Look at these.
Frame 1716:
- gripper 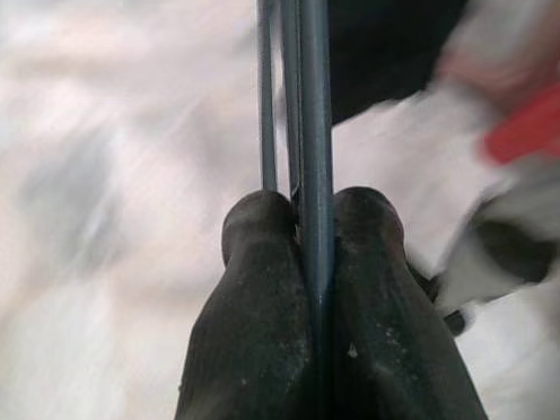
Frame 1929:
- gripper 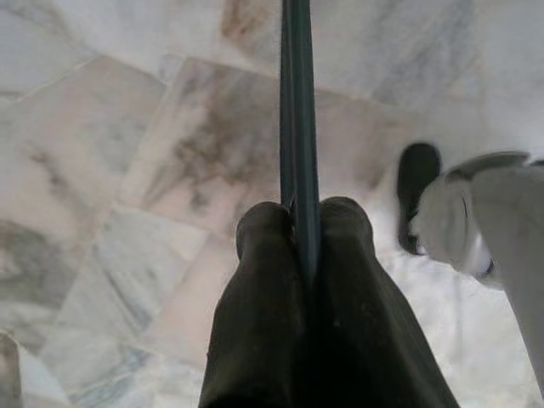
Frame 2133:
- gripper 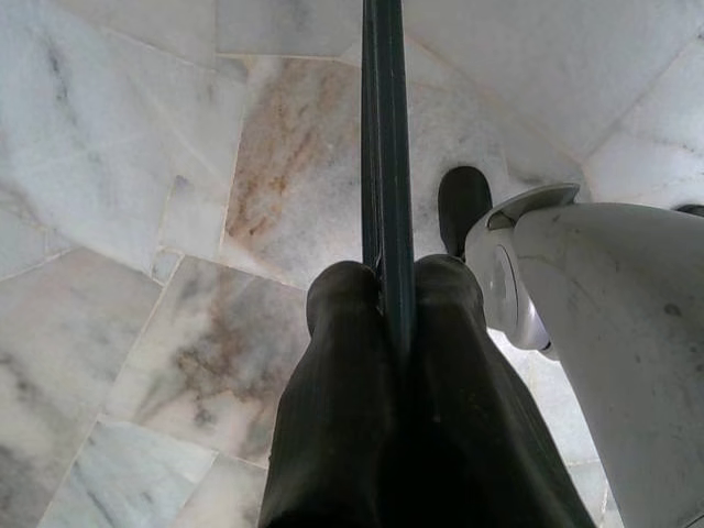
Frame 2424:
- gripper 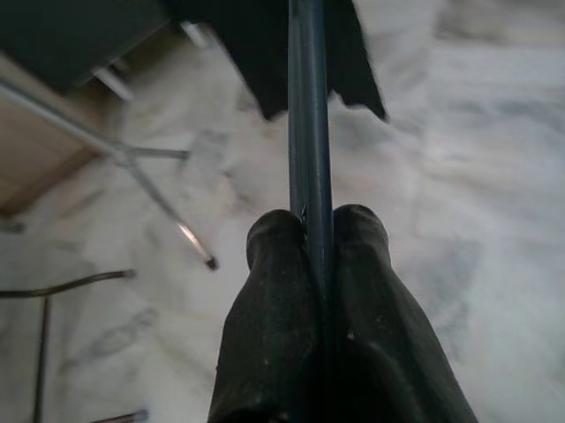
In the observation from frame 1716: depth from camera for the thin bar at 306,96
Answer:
3 inches
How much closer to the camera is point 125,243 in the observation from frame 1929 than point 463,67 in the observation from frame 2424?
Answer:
7 inches
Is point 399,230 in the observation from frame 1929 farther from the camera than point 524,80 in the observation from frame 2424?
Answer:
no
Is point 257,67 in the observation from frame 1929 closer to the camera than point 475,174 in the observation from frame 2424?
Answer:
yes
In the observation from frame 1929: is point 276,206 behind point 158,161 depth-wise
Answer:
no
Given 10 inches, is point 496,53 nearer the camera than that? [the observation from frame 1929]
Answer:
no
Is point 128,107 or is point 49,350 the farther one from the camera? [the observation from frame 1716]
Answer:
point 128,107
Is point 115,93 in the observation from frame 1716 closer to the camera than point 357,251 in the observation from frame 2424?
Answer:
no
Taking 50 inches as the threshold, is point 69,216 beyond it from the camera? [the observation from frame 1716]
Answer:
no
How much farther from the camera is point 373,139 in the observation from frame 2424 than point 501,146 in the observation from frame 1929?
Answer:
14 inches
